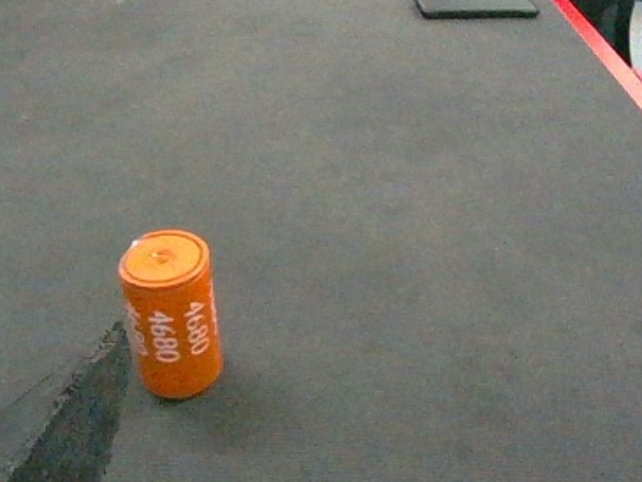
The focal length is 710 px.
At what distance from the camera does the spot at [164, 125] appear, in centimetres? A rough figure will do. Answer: 67 centimetres from the camera.
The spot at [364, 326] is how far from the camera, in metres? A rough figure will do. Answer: About 0.43 metres from the camera.
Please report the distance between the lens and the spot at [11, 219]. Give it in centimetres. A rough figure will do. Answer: Depth: 53 centimetres.
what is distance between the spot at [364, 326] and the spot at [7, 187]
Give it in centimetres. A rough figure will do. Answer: roughly 32 centimetres
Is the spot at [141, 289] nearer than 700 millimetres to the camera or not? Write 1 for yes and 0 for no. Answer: 1
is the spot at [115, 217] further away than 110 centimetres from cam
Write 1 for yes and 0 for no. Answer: 0
